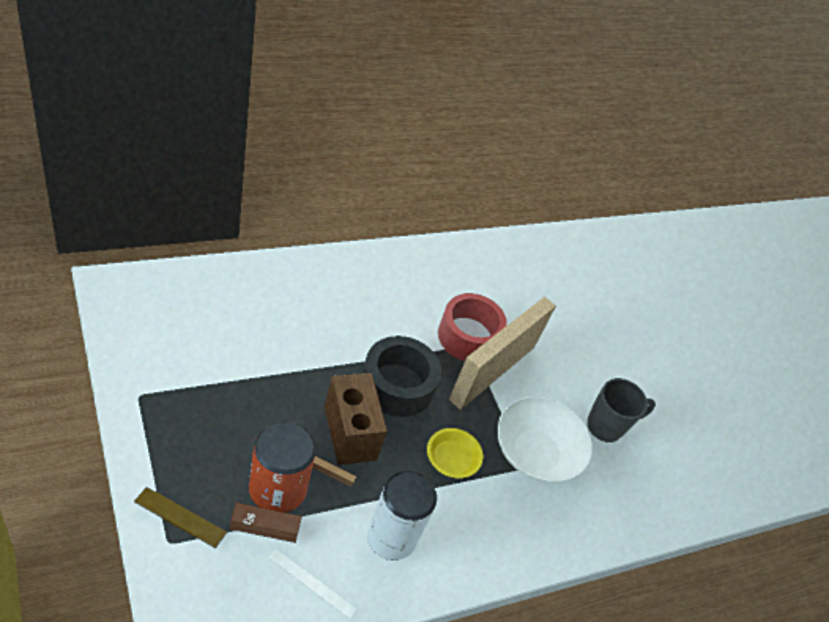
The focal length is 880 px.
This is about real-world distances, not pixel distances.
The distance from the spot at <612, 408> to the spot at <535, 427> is 0.135 m.
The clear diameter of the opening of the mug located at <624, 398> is 0.065 m.
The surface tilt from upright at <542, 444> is 90°.
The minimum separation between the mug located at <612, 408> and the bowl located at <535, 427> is 0.025 m.
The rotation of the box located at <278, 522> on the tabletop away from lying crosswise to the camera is 8°.
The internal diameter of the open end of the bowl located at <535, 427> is 0.138 m.
